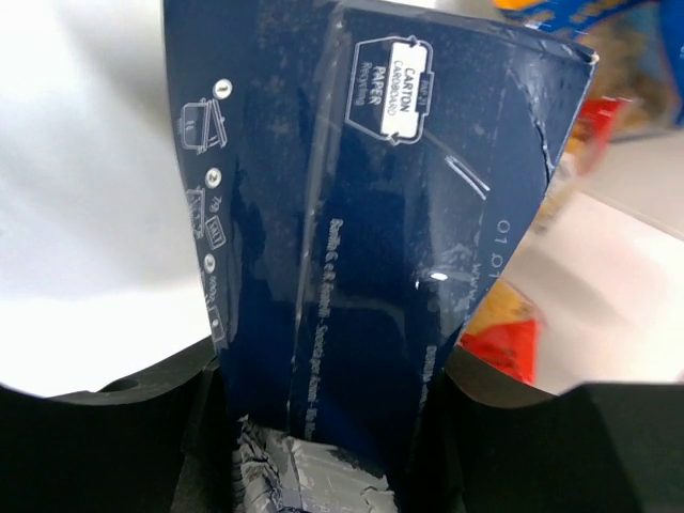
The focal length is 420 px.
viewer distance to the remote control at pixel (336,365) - Not in frame
viewer distance to the dark blue carton at pixel (407,247) - 3 inches
